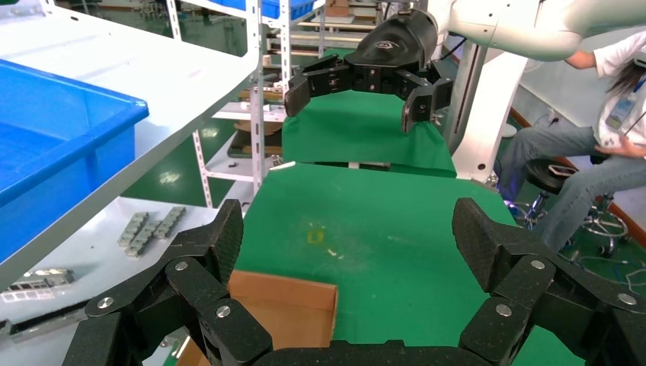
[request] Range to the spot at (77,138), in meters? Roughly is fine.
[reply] About 0.28 meters.
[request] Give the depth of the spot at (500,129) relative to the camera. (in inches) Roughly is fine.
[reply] Around 70 inches.
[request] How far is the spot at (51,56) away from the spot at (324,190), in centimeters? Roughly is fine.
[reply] My estimate is 57 centimeters.
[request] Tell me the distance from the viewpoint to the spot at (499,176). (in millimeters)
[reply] Estimated at 2161 millimeters.
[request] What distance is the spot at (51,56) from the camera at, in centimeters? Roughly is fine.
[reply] 52 centimeters, roughly.
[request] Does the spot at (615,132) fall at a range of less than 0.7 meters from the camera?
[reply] nope
